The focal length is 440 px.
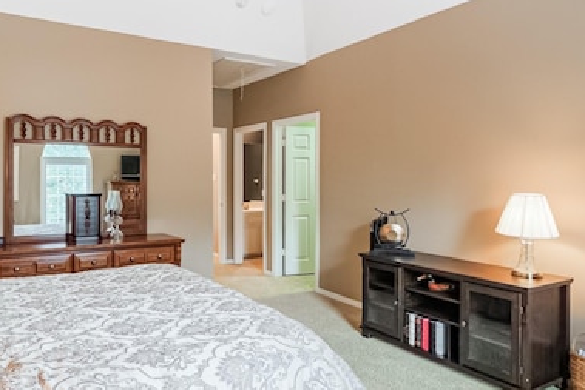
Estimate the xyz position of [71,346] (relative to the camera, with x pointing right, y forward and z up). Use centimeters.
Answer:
(-77, 148, -52)

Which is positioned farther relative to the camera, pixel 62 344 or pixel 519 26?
pixel 519 26

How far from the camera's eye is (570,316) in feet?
10.1

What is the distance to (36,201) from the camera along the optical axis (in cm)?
345

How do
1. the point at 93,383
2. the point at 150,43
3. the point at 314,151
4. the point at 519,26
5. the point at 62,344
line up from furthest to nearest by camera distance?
the point at 314,151
the point at 150,43
the point at 519,26
the point at 62,344
the point at 93,383

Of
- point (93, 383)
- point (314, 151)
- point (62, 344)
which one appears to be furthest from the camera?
point (314, 151)

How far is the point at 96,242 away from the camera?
138 inches

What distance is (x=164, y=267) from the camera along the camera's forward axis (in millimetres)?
2681

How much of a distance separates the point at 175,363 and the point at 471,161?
2911 millimetres

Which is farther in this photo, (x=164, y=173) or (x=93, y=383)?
(x=164, y=173)

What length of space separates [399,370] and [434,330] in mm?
394

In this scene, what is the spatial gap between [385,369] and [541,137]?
188cm

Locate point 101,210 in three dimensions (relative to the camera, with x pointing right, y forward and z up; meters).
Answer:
(-1.66, 3.69, -0.13)

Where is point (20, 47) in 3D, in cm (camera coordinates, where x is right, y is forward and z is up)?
(-221, 334, 120)

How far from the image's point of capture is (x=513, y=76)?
3.31m

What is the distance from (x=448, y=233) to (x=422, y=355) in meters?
0.99

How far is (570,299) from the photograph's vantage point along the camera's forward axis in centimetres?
308

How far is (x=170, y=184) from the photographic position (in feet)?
13.6

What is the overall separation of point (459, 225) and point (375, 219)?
779 millimetres

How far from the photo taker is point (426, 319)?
3.34 meters

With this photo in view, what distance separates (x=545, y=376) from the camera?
9.49 feet

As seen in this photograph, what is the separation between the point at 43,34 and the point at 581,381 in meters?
4.44

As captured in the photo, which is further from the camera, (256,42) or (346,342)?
(256,42)
